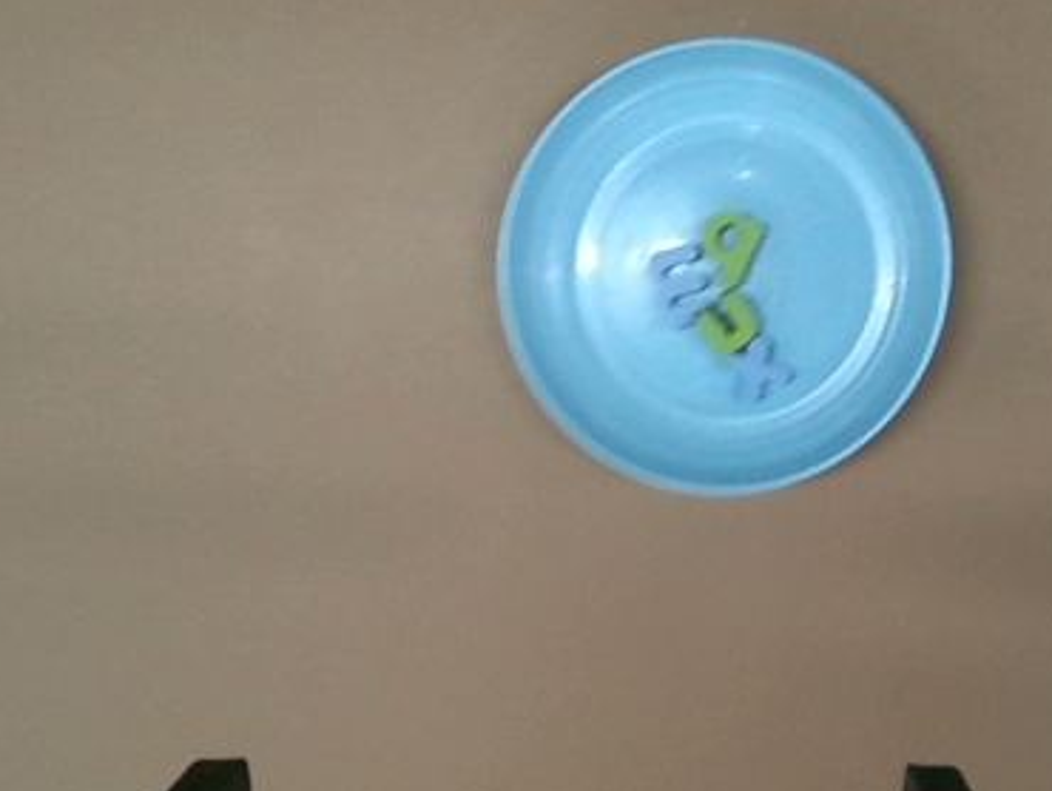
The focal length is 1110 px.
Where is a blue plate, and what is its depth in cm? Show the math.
Pixel: (729, 240)
Edge pixels: (564, 426), (885, 105)
Span in pixels = sqrt((885 - 564)^2 + (426 - 105)^2) = 454 px
Actual span: about 19.9 cm
Distance = focal length * actual span / span in pixels = 1110 * 19.9 / 454 = 48.7 cm
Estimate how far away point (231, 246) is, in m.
0.549
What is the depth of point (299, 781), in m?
0.576
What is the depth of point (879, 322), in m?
0.494
